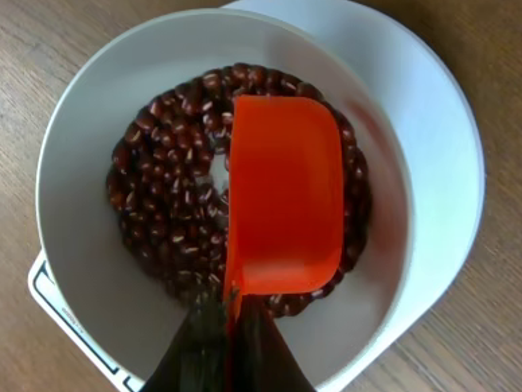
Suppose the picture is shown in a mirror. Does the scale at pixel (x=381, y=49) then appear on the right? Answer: No
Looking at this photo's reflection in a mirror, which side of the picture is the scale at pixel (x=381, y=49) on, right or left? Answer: Left
